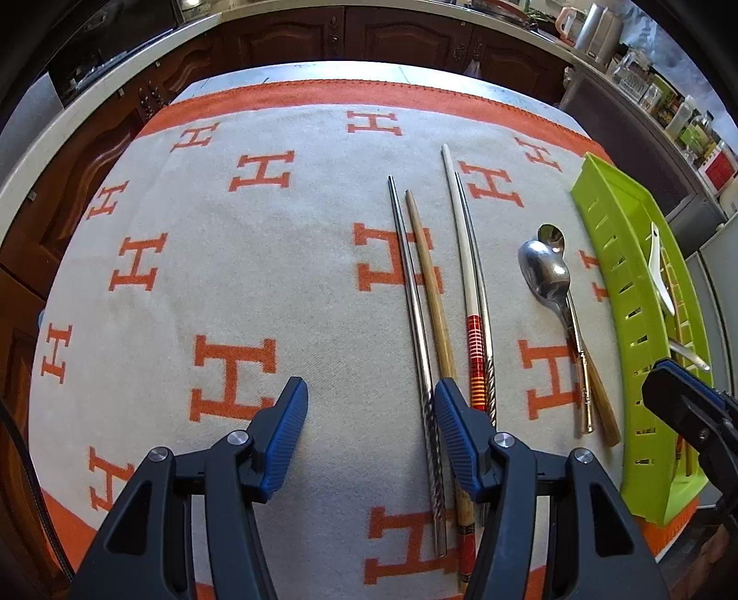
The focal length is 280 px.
(1) Find the depth of the surface at (x=541, y=223). Reply in plain English.
Solution: By my estimate, the surface at (x=541, y=223) is 7.1 inches from the camera.
(2) Tell me which of the surface at (x=585, y=303) and the surface at (x=218, y=381) is more distant from the lens. Reply in plain English.
Solution: Between the surface at (x=585, y=303) and the surface at (x=218, y=381), the greater distance from the camera belongs to the surface at (x=585, y=303).
(3) Of the surface at (x=202, y=332) and the surface at (x=299, y=486), which sits deeper in the scene? Reply in plain English.
Solution: Checking the surface at (x=202, y=332) against the surface at (x=299, y=486), the farther from the camera turns out to be the surface at (x=202, y=332).
(4) The surface at (x=137, y=229) and the surface at (x=286, y=453): which of them is farther from the lens? Reply in plain English.
Solution: When the surface at (x=137, y=229) and the surface at (x=286, y=453) are compared by camera distance, the farther is the surface at (x=137, y=229).
(5) Any idea how far the surface at (x=137, y=229) is from the surface at (x=541, y=223)? Reply in plain English.
Solution: The distance of the surface at (x=137, y=229) from the surface at (x=541, y=223) is about 12.2 inches.
